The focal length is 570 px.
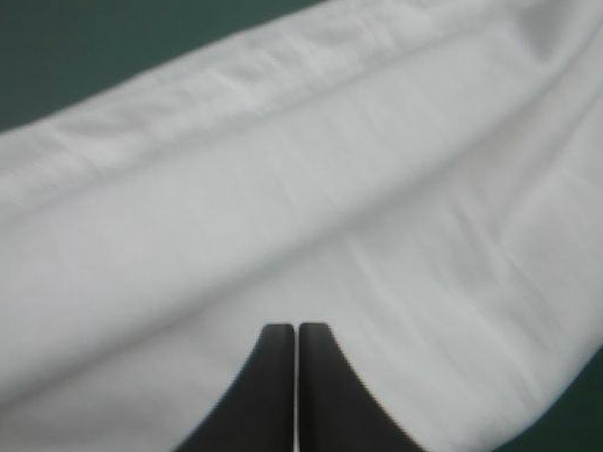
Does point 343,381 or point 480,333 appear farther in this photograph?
point 480,333

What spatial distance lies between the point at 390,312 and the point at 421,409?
3.4cm

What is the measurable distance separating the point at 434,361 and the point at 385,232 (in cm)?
4.9

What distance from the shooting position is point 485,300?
221mm

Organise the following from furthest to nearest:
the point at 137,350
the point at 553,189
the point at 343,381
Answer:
1. the point at 553,189
2. the point at 137,350
3. the point at 343,381

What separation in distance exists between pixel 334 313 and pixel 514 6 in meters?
0.16

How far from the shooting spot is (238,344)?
17.6 centimetres

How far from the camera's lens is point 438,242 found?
8.59 inches

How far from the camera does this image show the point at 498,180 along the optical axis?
0.23 m

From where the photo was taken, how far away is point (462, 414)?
205 millimetres

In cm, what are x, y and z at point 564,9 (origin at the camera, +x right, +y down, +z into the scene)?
(11.8, -9.8, 26.0)

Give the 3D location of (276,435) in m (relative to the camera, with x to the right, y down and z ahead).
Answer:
(-0.003, 0.028, 0.078)

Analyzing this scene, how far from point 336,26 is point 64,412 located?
159 mm

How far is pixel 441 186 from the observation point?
8.74 inches

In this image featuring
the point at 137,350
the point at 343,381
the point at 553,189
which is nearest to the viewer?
the point at 343,381

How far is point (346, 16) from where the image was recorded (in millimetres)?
217

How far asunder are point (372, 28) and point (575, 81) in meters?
0.10

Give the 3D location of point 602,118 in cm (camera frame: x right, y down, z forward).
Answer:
(13.6, -4.9, 26.2)

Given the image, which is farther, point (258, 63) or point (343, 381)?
point (258, 63)

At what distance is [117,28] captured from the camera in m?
0.18

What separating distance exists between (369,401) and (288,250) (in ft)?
0.34

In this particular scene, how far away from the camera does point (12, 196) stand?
0.16 metres
